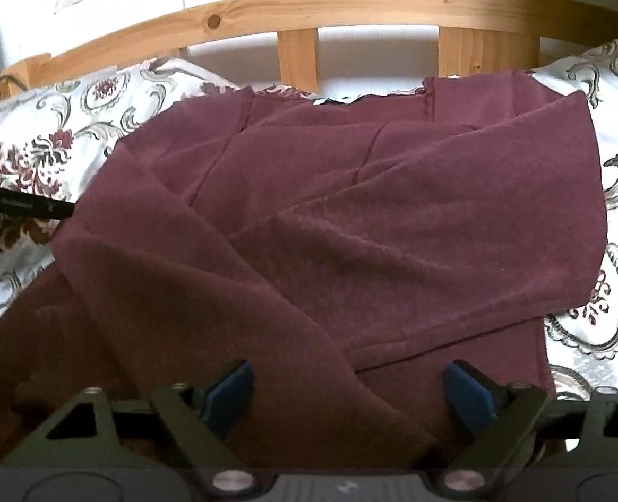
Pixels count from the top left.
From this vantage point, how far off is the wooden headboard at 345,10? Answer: I'd estimate 392 mm.
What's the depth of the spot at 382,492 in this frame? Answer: Estimated at 50 mm.
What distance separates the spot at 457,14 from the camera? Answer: Roughly 359 mm.
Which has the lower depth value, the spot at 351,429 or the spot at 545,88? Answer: Going with the spot at 351,429.
